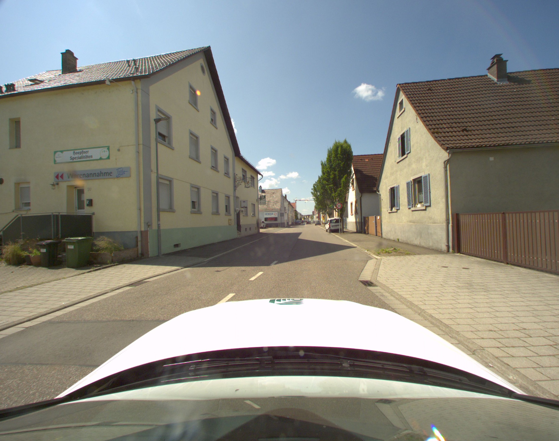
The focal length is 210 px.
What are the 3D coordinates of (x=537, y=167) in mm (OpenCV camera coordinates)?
(9769, -1961, 8057)

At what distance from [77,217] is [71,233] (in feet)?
2.30

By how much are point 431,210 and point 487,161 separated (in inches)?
103

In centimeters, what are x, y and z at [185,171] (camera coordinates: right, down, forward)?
(-580, -276, 1235)

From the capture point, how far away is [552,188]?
26.3 feet

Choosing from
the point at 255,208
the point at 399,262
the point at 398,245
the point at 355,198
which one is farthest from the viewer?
the point at 255,208

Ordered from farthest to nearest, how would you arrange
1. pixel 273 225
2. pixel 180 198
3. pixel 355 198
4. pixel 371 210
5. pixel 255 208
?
pixel 273 225
pixel 255 208
pixel 355 198
pixel 371 210
pixel 180 198

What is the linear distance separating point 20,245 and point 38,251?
4.65 feet

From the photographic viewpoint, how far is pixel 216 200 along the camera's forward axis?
16.5 metres

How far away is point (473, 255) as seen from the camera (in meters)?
7.64

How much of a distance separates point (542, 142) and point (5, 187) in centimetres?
2374

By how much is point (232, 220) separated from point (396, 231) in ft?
43.0

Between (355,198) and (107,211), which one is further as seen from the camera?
(355,198)

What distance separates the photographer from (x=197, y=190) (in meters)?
13.8

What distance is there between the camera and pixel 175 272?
7.06 m

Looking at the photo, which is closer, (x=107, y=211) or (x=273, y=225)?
(x=107, y=211)

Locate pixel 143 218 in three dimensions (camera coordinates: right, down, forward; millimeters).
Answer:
(-6154, -25, 9223)

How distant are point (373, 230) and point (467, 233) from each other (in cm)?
1097

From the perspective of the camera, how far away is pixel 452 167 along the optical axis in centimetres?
839

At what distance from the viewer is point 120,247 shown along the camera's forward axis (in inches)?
350

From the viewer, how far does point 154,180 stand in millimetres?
9973

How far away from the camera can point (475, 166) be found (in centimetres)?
829

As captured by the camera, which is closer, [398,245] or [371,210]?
[398,245]
